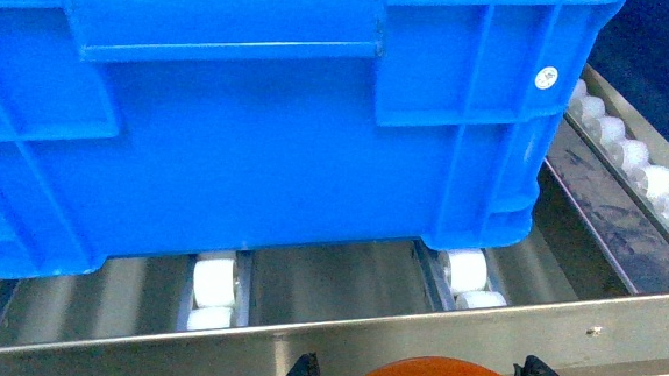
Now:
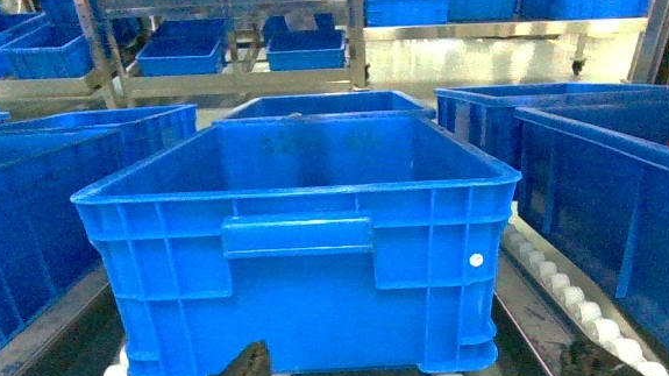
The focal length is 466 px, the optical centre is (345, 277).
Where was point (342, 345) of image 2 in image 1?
[314, 212]
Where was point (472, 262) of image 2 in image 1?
[540, 82]
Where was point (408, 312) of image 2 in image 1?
[422, 164]
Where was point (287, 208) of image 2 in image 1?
out of view
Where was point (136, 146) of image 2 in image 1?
out of view
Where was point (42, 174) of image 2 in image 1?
out of view
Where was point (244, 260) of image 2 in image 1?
[129, 65]
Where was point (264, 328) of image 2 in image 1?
[187, 189]
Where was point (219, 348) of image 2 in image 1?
[115, 219]
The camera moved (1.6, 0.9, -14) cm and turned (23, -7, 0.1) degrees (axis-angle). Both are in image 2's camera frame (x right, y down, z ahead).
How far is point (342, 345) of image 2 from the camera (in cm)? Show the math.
In image 1: (314, 212)
Lens distortion: small
With the camera's turn undone = (314, 212) rotated by (-23, 7, -0.1) degrees = (372, 403)
Disparity in y = 403 - 345 = 58 px
Pixels from centre = 403 - 277 = 126 px
Depth = (focal length * move down - pixels from centre * move ahead) / disparity = (466 * 0.9 - 126 * (-14)) / 58 = (419.4 - (-1764)) / 58 = 2183.4 / 58 = 37.6 cm
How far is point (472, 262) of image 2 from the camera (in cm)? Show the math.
In image 1: (540, 82)
Lens distortion: small
With the camera's turn undone = (540, 82) rotated by (-23, 7, -0.1) degrees = (592, 274)
Disparity in x = 592 - 472 = 120 px
Pixels from centre = 592 - 345 = 247 px
Depth = (focal length * move right - pixels from centre * move ahead) / disparity = (466 * 1.6 - 247 * (-14)) / 120 = (745.6 - (-3458)) / 120 = 4203.6 / 120 = 35.0 cm
